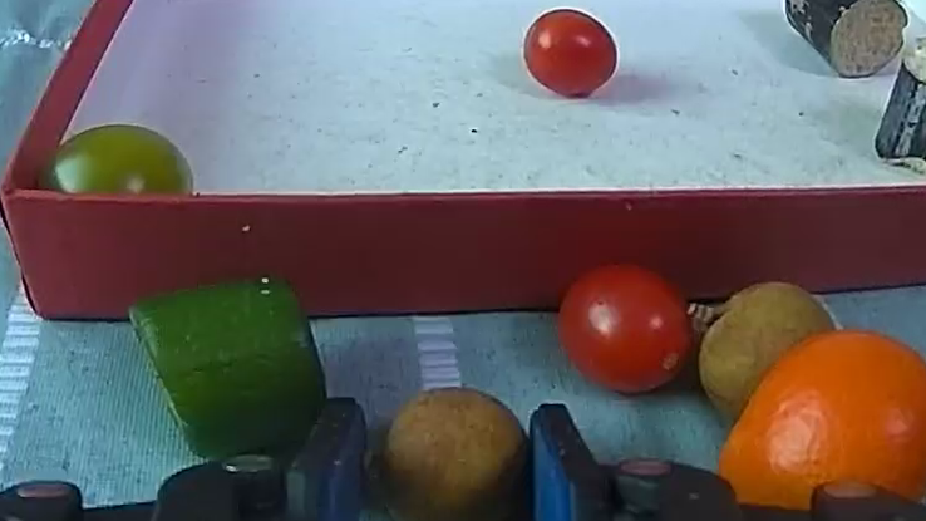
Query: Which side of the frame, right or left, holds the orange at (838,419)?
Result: right
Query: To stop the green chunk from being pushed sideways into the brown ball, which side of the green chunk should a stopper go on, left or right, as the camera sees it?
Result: right
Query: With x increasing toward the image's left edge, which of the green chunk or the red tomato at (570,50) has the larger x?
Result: the green chunk
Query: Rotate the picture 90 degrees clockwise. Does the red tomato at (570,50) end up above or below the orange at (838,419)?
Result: above
